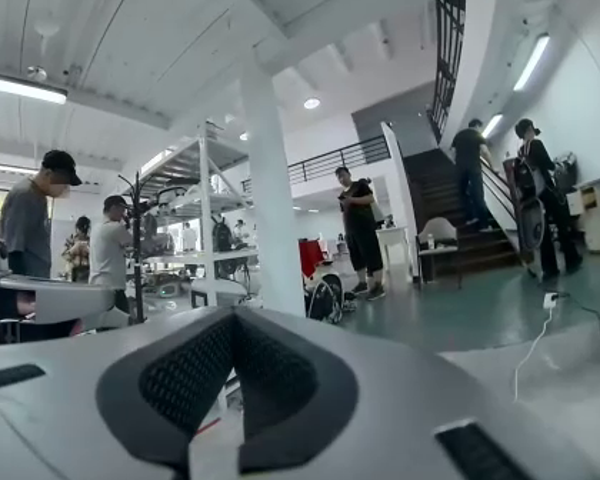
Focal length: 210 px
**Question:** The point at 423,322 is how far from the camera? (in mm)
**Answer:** Approx. 1615mm

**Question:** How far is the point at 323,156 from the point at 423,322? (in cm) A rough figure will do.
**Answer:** Approx. 556cm

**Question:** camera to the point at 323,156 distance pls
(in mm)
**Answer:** Approx. 6244mm

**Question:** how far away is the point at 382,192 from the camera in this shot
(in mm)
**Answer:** Approx. 5792mm

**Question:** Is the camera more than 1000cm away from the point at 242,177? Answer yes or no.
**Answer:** No

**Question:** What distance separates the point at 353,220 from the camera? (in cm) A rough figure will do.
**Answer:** Approx. 246cm

